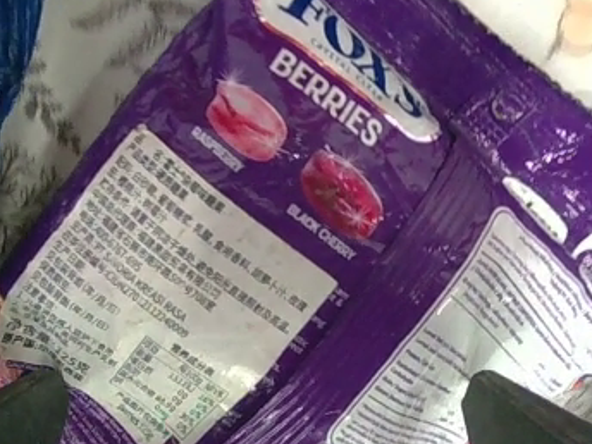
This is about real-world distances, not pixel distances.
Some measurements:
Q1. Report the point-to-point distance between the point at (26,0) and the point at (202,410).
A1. about 8.5cm

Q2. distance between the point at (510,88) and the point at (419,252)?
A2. about 3.8cm

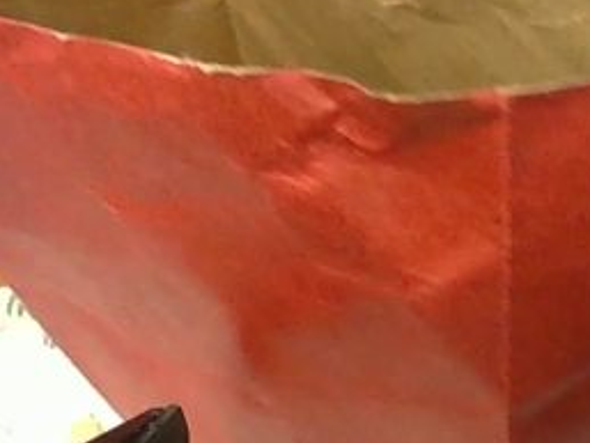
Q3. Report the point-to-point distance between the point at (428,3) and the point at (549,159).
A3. about 20.1cm

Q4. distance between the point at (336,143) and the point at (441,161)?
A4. about 1.2cm

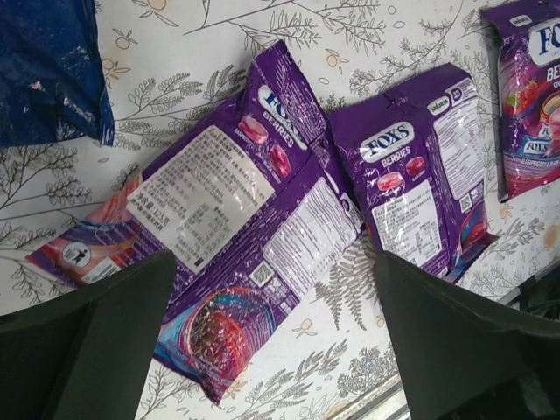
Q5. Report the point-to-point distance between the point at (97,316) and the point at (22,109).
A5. about 9.8cm

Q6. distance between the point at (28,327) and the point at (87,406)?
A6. about 2.9cm

